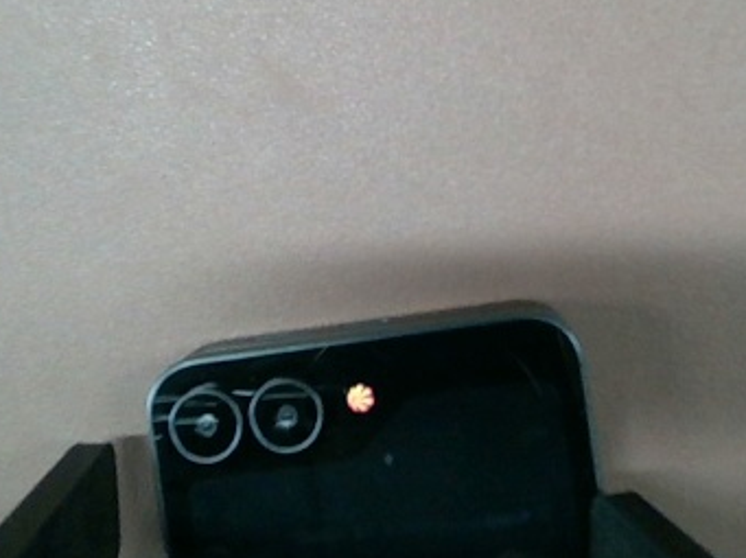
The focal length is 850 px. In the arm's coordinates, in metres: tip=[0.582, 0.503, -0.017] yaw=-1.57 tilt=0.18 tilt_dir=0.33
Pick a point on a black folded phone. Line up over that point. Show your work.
Black folded phone: pixel (379, 500)
Going straight down, the gripper lands at: (371, 471)
Error right in the picture ≈ 0.004 m
Error up in the picture ≈ 0.001 m
Picture right, in the arm's axes = (cos(yaw), sin(yaw)) = (cos(-1.57), sin(-1.57)) = (0.001, -1.000)
Picture up, in the arm's axes = (-sin(yaw), cos(yaw)) = (1.000, 0.001)
Move = error right × picture right + error up × picture up = 0.004 × (0.001, -1.000) + 0.001 × (1.000, 0.001) = (0.001, -0.004) m
Goal = tip + move = (0.582, 0.503) + (0.001, -0.004) = (0.583, 0.499) m
Length of the move = √(0.001² + (-0.004)²) = 0.004 m
Lined up before moving (within 0.02 m)? 0.004 < 0.02, so yes
